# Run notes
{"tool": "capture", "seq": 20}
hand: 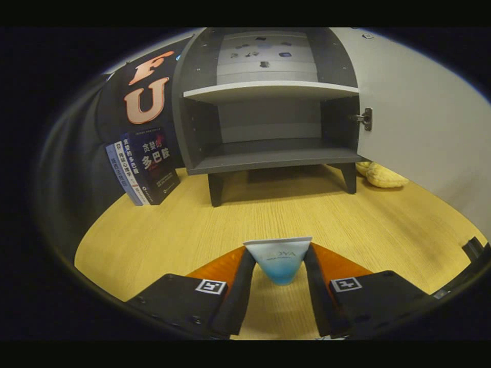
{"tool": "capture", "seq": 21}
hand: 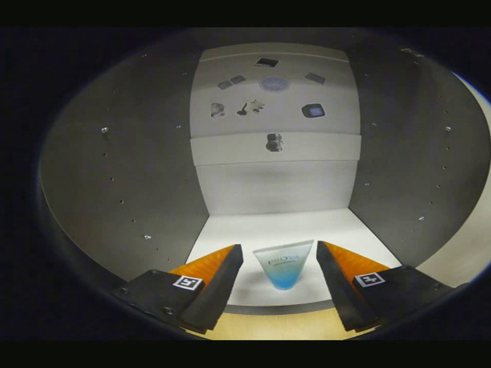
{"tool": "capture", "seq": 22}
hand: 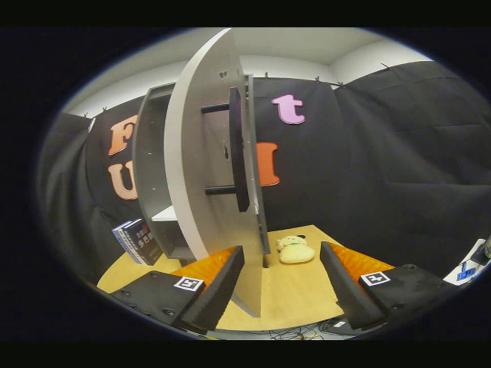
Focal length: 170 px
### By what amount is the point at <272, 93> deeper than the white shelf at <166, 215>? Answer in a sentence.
It's 361 millimeters deeper.

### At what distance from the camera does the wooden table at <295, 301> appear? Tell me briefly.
Close to 380 millimeters.

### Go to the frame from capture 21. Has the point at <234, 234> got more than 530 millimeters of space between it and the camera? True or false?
false

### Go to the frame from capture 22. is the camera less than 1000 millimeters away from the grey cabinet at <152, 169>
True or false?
true

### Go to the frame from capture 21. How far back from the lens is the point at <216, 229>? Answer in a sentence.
That's 392 millimeters.

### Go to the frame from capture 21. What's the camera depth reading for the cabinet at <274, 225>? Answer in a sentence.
I'd say 382 millimeters.

